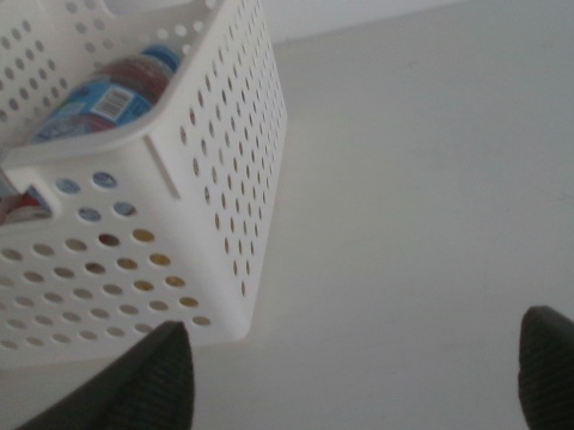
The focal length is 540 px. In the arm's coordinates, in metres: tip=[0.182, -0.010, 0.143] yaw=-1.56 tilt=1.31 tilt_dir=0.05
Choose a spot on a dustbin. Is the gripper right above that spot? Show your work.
Dustbin: at (218, 143)
Spot straight below the gripper: below the picture
Offset right in the picture ≈ -0.067 m
Offset up in the picture ≈ 0.153 m
Picture right, in the arm's axes = (cos(yaw), sin(yaw)) = (cos(-1.56), sin(-1.56)) = (0.011, -1.000)
Picture up, in the arm's axes = (-sin(yaw), cos(yaw)) = (1.000, 0.011)
Move = offset right · picture right + offset up · picture up = -0.067 · (0.011, -1.000) + 0.153 · (1.000, 0.011) = (0.152, 0.069) m
New position = tip + move = (0.182, -0.010) + (0.152, 0.069) = (0.334, 0.059) m
Distance to move = √(0.152² + 0.069²) = 0.167 m
Lined up (within 0.02 m)? 0.167 ≥ 0.02, so no
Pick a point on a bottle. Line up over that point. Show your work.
Bottle: at (111, 90)
Spot straight below the gripper: below the picture
Offset right in the picture ≈ -0.145 m
Offset up in the picture ≈ 0.230 m
Picture right, in the arm's axes = (cos(yaw), sin(yaw)) = (cos(-1.56), sin(-1.56)) = (0.011, -1.000)
Picture up, in the arm's axes = (-sin(yaw), cos(yaw)) = (1.000, 0.011)
Move = offset right · picture right + offset up · picture up = -0.145 · (0.011, -1.000) + 0.230 · (1.000, 0.011) = (0.228, 0.148) m
New position = tip + move = (0.182, -0.010) + (0.228, 0.148) = (0.410, 0.138) m
Distance to move = √(0.228² + 0.148²) = 0.272 m
Lined up before moving (within 0.02 m)? 0.272 ≥ 0.02, so no
